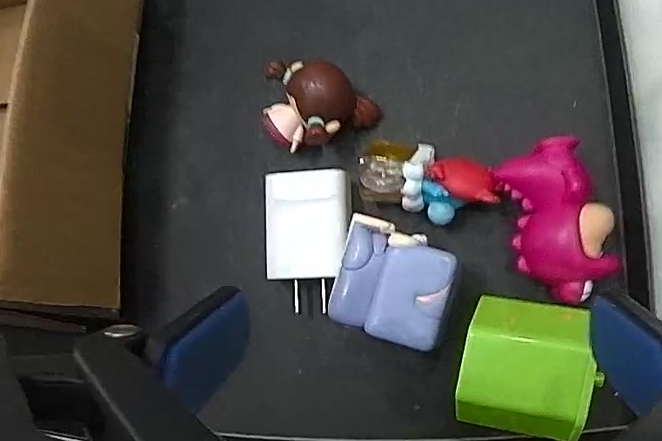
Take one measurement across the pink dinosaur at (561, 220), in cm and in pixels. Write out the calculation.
Actual size: about 3.7 cm
Endpoints: (512, 244), (597, 204)
Size in the image = sqrt((597 - 512)^2 + (244 - 204)^2) = 94 px
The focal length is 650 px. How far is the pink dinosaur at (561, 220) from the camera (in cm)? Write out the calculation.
Depth = focal length * actual size / size in the image = 650 * 3.7 / 94 = 25.6 cm
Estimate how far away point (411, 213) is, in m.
0.285
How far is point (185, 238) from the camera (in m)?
0.296
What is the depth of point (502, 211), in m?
0.279
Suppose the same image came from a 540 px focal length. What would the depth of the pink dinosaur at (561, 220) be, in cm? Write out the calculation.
Depth = focal length * actual size / size in the image = 540 * 3.7 / 94 = 21.3 cm
